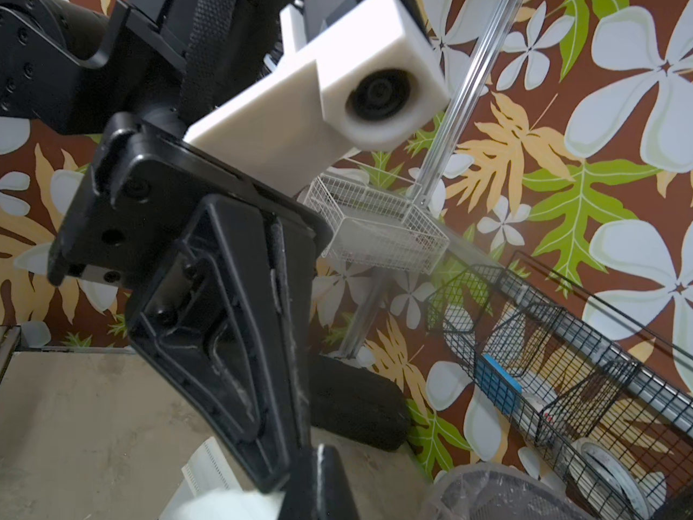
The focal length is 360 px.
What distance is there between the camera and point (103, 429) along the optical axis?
1.733 feet

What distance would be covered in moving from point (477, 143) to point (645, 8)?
28.5cm

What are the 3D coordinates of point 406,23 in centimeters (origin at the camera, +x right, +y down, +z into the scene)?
(1.5, -5.7, 9.6)

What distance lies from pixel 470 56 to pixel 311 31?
0.772 m

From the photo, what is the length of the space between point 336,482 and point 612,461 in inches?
20.62

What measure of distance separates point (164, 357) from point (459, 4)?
0.801 m

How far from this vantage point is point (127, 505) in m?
0.460

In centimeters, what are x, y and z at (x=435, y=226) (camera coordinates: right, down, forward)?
(18.6, -6.7, 79.4)

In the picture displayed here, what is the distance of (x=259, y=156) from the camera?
13.6 cm

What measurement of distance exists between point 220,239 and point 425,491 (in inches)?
29.11

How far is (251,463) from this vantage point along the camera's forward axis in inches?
3.91

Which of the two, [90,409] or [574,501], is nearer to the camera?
[574,501]

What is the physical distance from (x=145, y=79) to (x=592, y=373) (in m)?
0.625

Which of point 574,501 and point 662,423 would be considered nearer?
point 574,501

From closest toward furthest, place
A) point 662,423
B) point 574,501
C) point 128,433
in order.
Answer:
point 574,501 < point 662,423 < point 128,433

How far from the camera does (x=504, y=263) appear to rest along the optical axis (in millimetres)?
680

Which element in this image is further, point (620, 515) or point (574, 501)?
point (574, 501)

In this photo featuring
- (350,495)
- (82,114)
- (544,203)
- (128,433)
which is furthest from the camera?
(544,203)

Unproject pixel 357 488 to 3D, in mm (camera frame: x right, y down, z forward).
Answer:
(16, 370, 635)

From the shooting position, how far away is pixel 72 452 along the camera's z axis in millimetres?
483

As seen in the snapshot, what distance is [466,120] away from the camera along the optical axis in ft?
2.607

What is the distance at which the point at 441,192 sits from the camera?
83.2cm

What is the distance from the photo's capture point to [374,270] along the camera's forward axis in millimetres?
932
